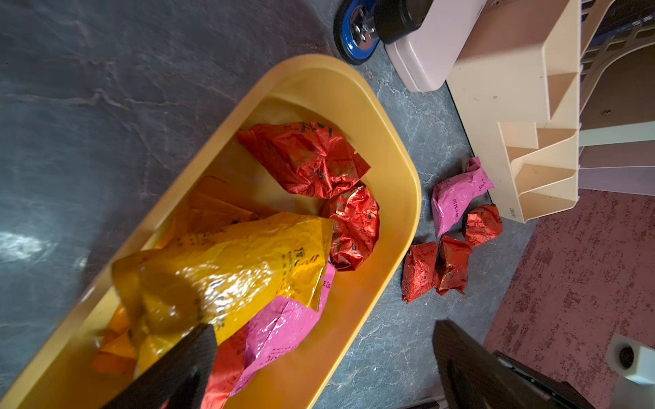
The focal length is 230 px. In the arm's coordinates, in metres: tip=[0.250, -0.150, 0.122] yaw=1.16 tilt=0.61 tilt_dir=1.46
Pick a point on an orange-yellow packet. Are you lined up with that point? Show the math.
Orange-yellow packet: at (230, 269)
Going straight down, the gripper lands at: (286, 282)
Error right in the picture ~ -0.028 m
Error up in the picture ~ 0.019 m
Picture right, in the arm's axes = (cos(yaw), sin(yaw)) = (cos(1.16), sin(1.16)) = (0.399, 0.917)
Picture up, in the arm's axes = (-sin(yaw), cos(yaw)) = (-0.917, 0.399)
Move = error right * picture right + error up * picture up = -0.028 * (0.399, 0.917) + 0.019 * (-0.917, 0.399) = (-0.029, -0.018) m
Goal = tip + move = (0.250, -0.150) + (-0.029, -0.018) = (0.221, -0.168) m
Length of the move = sqrt((-0.029)**2 + (-0.018)**2) = 0.034 m
Lined up (within 0.02 m)? 0.034 >= 0.02, so no
